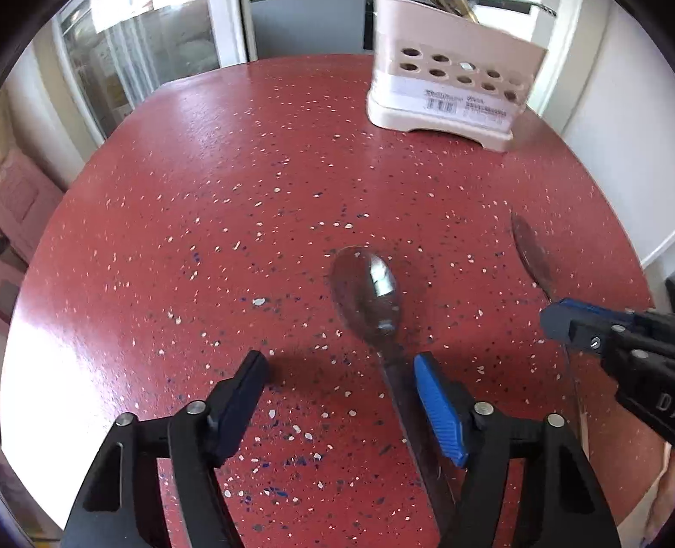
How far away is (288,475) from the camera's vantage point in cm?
9.6

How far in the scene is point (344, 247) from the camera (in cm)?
15.4

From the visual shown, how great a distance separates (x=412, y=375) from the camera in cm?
11.7

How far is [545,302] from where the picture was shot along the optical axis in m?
0.14

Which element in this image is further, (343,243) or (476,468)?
(343,243)

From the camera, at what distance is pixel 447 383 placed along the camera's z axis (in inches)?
3.37

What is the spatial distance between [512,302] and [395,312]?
7.7cm

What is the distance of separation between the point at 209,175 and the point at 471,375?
9.20 inches

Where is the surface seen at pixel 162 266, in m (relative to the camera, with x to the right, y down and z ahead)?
(-0.119, -0.007, 0.152)

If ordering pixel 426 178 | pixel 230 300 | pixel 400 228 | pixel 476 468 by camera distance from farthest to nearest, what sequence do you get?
pixel 426 178 → pixel 400 228 → pixel 230 300 → pixel 476 468

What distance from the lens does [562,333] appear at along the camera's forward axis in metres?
0.09

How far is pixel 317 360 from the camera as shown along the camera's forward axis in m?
0.12

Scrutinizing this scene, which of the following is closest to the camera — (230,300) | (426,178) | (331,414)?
(331,414)

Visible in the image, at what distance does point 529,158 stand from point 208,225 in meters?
0.32

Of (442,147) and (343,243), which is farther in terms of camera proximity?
(442,147)

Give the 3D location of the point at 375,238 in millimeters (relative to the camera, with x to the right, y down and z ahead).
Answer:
(23, -22, 157)

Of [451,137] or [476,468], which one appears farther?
[451,137]

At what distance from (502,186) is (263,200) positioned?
19.6cm

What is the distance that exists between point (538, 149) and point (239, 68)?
1.685 ft

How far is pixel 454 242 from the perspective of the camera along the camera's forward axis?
15.6 centimetres

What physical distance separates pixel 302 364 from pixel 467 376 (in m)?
0.08

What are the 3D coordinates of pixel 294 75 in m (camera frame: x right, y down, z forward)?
(-0.066, -0.303, 0.314)

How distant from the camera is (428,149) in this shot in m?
0.21
